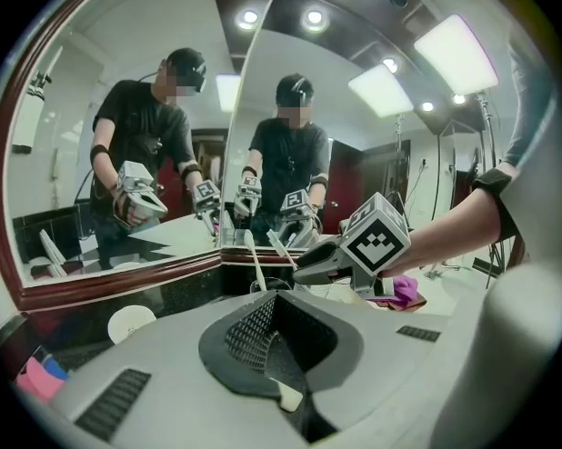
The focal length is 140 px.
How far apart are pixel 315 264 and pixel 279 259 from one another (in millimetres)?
97

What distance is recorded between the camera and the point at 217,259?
0.262 meters

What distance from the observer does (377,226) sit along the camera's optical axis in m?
0.141

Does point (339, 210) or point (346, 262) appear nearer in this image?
point (346, 262)

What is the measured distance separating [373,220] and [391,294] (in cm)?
15.7

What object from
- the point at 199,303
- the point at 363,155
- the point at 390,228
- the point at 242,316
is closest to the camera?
the point at 242,316

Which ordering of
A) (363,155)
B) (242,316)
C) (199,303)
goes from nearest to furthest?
(242,316), (199,303), (363,155)

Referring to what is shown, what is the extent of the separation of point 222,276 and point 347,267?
25.4cm

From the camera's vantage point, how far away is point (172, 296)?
0.628 feet

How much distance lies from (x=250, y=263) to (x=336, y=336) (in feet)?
0.858

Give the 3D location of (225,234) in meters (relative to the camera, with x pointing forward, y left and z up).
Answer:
(0.270, 0.116, -0.022)

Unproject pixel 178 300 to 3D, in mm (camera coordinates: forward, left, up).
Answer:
(203, 193, -147)

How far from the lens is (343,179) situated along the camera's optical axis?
1794 millimetres

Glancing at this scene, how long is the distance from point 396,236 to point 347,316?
131 millimetres

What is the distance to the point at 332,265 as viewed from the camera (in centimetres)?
20.0

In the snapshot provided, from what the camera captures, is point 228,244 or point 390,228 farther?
point 228,244

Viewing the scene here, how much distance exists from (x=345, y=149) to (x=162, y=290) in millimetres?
2238

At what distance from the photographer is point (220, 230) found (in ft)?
0.868

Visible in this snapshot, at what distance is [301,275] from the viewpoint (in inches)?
9.23

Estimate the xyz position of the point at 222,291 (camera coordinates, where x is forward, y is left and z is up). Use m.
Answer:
(0.291, 0.138, -0.160)

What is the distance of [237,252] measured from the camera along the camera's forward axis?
11.03 inches

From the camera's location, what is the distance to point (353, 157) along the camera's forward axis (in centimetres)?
176.0

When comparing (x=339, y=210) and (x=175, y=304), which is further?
(x=339, y=210)
